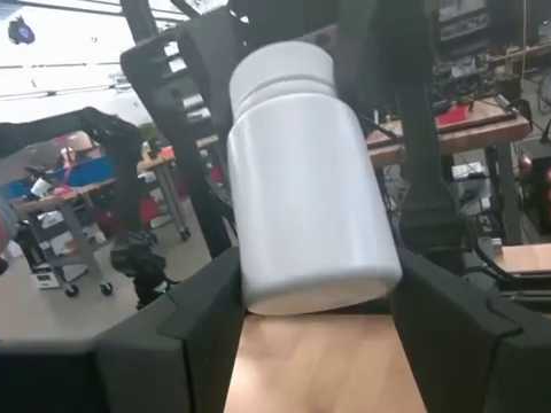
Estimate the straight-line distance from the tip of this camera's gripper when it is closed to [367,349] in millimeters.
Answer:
435

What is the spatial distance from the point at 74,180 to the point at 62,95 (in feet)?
7.035

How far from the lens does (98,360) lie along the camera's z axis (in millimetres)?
37

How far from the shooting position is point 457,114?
1.888 metres

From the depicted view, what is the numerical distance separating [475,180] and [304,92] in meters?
2.948

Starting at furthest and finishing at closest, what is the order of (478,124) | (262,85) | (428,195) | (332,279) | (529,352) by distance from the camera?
(478,124) → (428,195) → (262,85) → (332,279) → (529,352)

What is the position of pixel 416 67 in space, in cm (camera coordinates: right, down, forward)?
(6.2, -6.2, 16.2)

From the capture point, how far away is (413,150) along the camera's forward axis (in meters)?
0.503

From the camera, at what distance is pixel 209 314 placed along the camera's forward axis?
0.070 m

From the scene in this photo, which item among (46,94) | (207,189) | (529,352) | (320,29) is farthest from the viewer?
(46,94)

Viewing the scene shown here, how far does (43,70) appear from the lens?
4580 mm

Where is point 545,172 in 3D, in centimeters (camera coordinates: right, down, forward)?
(155.7, -19.5, 208.6)

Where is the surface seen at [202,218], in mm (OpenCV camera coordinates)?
(-128, 21, 656)

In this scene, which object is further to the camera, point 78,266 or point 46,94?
point 46,94

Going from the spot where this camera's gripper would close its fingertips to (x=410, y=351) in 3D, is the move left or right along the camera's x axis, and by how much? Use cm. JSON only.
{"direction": "right", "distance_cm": 2.1}

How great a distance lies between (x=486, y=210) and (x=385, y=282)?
2523mm

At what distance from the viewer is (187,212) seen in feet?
14.366

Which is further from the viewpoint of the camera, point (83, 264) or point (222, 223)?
point (83, 264)

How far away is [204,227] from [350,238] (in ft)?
1.939

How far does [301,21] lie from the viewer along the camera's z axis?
7.19 inches

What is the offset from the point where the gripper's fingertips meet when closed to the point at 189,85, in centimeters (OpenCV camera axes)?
(-6.2, -8.8, 10.5)

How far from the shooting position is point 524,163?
2251 millimetres

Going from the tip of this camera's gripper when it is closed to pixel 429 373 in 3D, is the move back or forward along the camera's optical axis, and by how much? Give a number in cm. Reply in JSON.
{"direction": "back", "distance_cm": 2.6}

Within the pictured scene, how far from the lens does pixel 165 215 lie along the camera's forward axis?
4314 millimetres

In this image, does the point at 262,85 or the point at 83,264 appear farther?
the point at 83,264

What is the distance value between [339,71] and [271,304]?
7.3 centimetres

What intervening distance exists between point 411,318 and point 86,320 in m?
3.276
